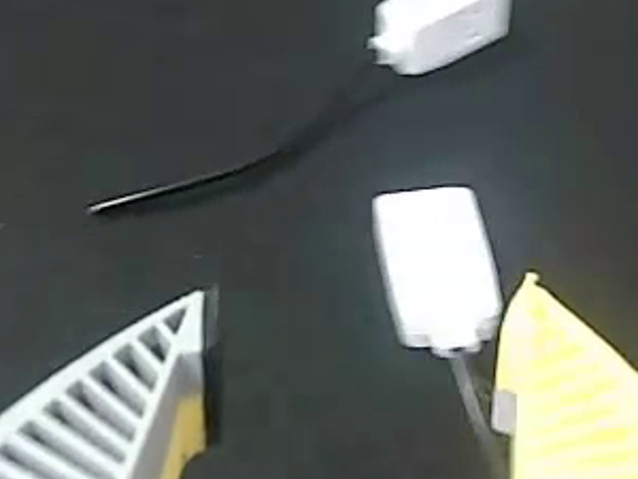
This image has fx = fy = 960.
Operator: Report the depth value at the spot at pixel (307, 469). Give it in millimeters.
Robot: 273
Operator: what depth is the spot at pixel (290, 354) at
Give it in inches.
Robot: 11.5
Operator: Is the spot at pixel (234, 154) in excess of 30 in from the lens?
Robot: No
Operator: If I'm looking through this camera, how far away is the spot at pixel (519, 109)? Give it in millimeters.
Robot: 344
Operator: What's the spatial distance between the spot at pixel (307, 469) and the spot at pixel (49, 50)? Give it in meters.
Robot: 0.191
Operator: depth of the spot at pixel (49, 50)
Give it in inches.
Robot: 14.3
